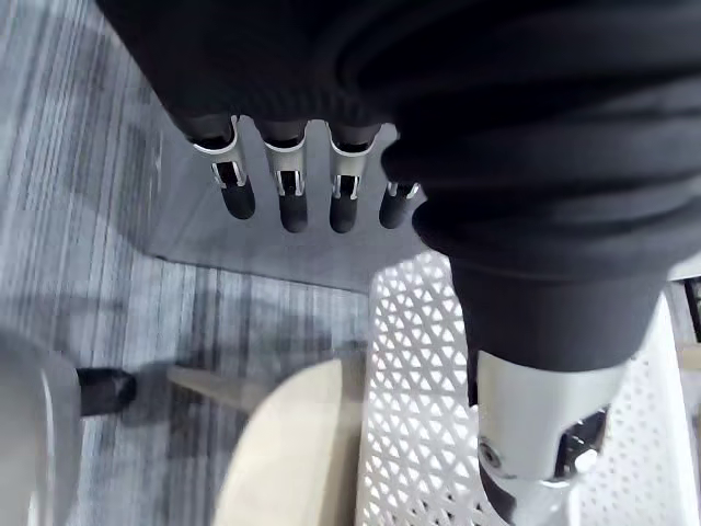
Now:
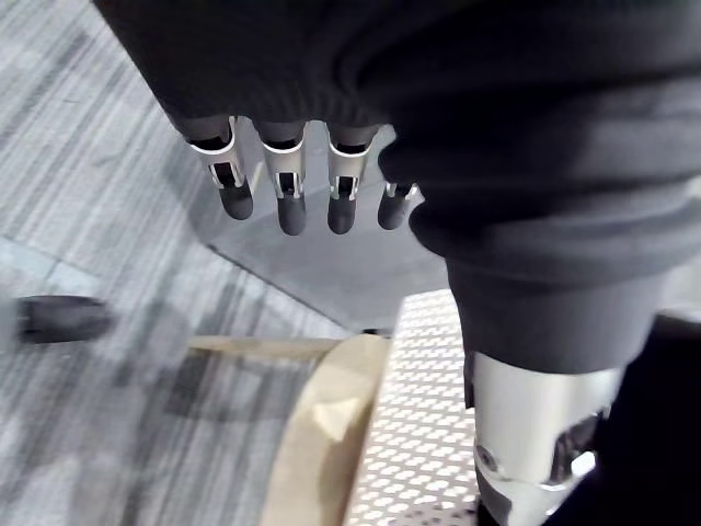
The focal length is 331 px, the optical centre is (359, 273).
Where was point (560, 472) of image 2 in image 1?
on the gripper
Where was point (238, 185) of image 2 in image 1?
on the gripper
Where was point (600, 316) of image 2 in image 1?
on the gripper
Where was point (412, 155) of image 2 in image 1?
on the gripper
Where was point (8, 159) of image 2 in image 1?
out of view
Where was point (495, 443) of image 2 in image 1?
on the gripper
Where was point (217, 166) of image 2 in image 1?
on the gripper
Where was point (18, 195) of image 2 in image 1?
out of view
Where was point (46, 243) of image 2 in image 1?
out of view
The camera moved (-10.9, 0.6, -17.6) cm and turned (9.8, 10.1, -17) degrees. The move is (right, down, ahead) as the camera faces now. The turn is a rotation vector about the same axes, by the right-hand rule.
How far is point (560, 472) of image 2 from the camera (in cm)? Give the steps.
In image 1: it moves with the camera, so can't triangulate
Depth by eye ≈ 8.0 cm
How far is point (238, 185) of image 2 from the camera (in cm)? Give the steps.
In image 1: it moves with the camera, so can't triangulate
Depth by eye ≈ 14.2 cm
